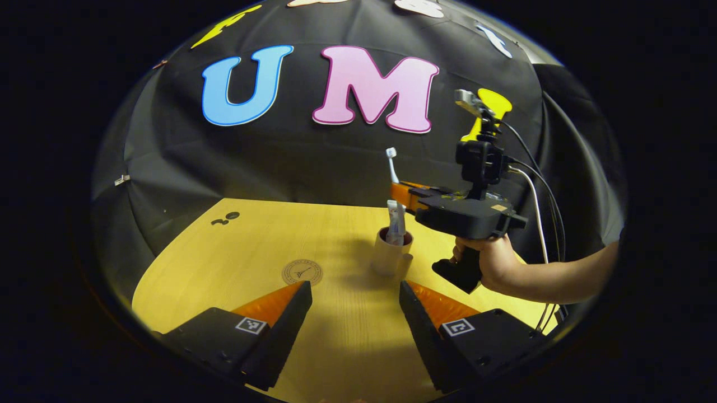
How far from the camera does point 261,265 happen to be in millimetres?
363

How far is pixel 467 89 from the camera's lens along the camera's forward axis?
1.277ft

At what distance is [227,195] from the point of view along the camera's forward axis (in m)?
0.607

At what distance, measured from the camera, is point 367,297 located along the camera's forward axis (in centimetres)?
31.9

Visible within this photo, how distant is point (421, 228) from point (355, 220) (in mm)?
243

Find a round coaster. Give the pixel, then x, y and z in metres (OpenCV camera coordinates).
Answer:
(302, 272), at (-0.127, 0.171, 0.370)

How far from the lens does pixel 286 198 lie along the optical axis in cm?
65.4

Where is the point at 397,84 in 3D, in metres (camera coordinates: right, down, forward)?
(0.114, -0.403, 0.398)

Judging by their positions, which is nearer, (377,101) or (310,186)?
(377,101)

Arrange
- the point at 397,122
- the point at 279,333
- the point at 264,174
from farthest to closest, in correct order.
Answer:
the point at 264,174 > the point at 397,122 > the point at 279,333

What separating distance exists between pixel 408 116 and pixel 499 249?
0.493 meters

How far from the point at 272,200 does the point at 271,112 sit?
37.7cm

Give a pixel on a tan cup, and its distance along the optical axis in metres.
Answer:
[385, 258], 0.368 metres

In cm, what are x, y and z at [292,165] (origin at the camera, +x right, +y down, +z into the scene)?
(-22.5, -15.6, 56.6)

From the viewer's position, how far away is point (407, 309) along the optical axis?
0.119 metres

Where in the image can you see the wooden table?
[235, 252]

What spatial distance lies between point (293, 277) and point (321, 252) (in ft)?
0.368

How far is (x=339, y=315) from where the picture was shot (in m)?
0.271

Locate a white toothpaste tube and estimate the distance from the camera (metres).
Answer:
[394, 219], 0.331 metres

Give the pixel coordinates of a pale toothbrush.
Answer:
[390, 154]

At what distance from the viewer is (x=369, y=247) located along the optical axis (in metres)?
0.484

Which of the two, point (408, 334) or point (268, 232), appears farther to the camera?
point (268, 232)
